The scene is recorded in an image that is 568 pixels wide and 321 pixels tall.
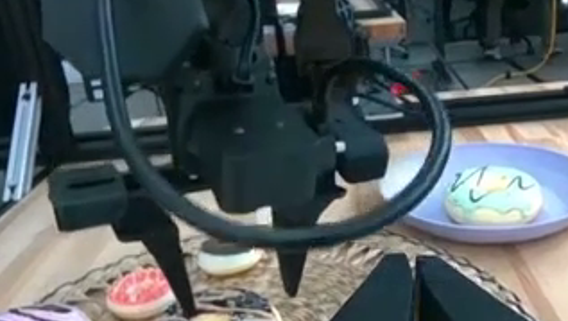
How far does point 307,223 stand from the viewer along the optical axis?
13.77 inches

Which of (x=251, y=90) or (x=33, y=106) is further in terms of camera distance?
(x=33, y=106)

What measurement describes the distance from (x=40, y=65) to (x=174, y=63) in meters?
0.595

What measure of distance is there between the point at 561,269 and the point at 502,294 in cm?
5.9

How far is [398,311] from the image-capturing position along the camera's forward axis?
0.256ft

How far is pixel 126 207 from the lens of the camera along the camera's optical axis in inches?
11.74

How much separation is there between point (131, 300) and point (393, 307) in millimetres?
359

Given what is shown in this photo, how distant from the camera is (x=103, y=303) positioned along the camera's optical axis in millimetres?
444

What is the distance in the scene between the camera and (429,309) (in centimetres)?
8.5

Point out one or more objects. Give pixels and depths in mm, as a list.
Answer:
- white-green donut (491, 196): 462 mm

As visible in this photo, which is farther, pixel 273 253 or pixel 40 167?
pixel 40 167

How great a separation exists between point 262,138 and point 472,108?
547mm

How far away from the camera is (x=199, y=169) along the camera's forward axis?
0.302m

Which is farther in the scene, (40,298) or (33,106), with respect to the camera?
(33,106)

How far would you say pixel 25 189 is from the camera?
710 millimetres

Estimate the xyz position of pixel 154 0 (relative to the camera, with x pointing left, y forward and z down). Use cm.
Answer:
(4.7, 22.8, -5.9)

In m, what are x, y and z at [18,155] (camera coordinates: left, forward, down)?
(0.303, 0.725, -0.005)

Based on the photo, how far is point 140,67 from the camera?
0.757 ft
